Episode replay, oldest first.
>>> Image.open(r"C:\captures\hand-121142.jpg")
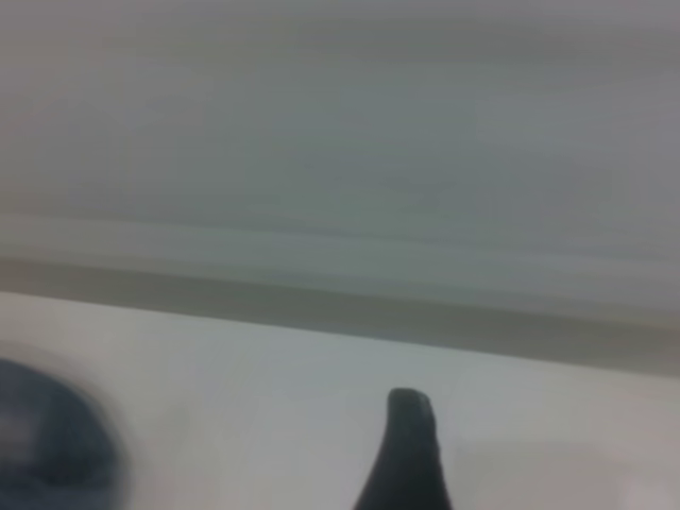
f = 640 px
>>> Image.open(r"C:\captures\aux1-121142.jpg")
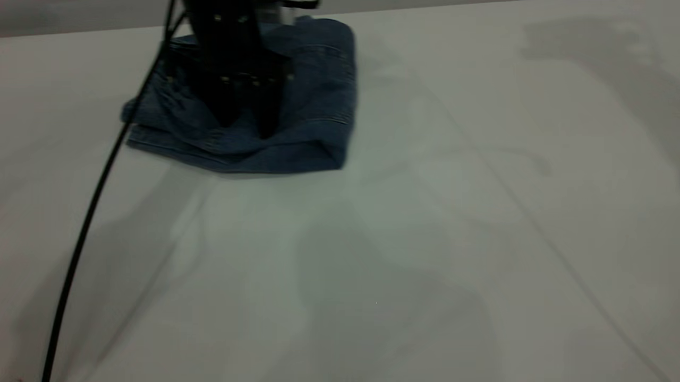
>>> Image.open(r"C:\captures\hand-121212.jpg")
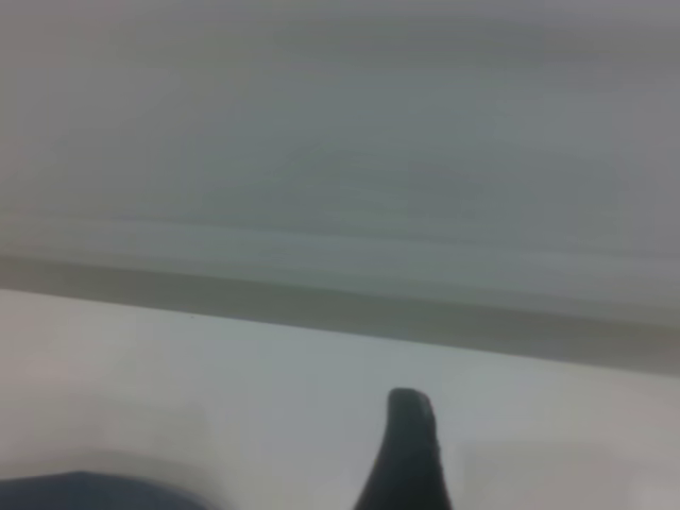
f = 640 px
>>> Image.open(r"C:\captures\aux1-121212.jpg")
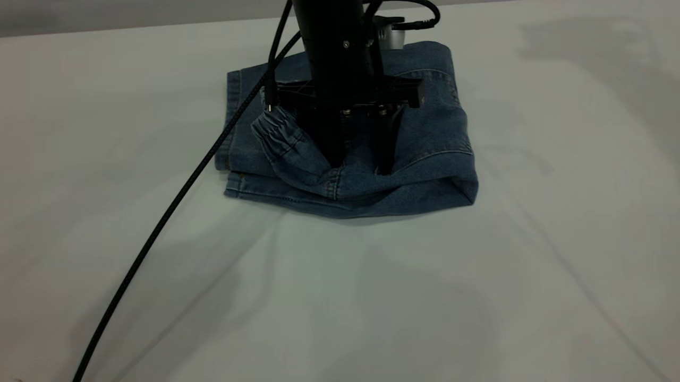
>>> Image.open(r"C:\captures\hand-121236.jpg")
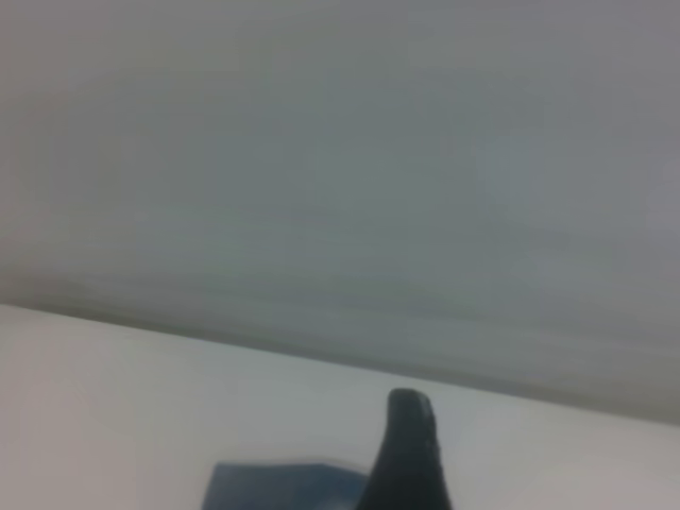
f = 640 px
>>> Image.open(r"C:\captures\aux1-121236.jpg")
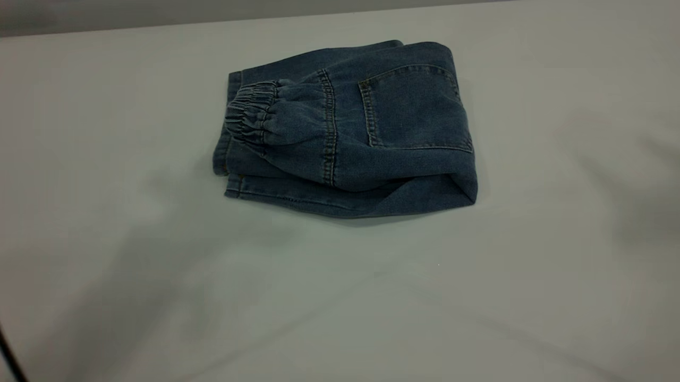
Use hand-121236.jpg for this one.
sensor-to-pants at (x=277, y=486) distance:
716 millimeters
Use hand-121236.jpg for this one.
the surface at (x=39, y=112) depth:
724 millimeters
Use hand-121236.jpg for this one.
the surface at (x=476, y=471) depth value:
700 millimeters
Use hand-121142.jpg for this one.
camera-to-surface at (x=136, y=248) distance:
580 millimeters
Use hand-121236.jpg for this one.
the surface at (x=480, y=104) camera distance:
559 millimeters
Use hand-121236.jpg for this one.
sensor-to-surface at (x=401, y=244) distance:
717 millimeters
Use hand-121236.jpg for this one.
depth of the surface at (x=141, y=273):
909 millimeters
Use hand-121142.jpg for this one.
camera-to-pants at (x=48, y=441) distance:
501 millimeters
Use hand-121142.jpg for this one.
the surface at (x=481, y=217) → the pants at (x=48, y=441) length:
371 millimeters
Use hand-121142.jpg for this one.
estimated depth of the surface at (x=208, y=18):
362 millimeters
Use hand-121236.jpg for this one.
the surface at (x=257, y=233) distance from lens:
772 millimeters
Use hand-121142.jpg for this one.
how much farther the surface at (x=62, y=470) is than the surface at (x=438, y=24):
147 millimeters
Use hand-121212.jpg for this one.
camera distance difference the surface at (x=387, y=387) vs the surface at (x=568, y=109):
133 millimeters
